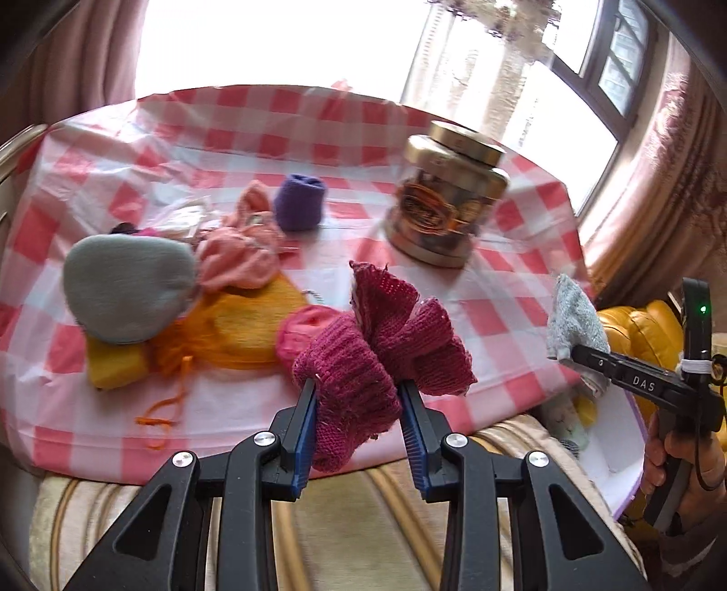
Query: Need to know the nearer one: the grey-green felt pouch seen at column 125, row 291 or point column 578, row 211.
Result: the grey-green felt pouch seen at column 125, row 291
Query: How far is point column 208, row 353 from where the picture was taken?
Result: 0.186m
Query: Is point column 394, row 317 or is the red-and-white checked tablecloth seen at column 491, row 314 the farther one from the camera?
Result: the red-and-white checked tablecloth seen at column 491, row 314
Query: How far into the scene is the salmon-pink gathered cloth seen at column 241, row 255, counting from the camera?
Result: 0.220m
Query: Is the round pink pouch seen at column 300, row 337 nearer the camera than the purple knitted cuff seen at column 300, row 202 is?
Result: yep
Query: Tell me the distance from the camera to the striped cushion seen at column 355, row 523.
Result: 0.124m
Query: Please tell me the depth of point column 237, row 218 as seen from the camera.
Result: 0.248m
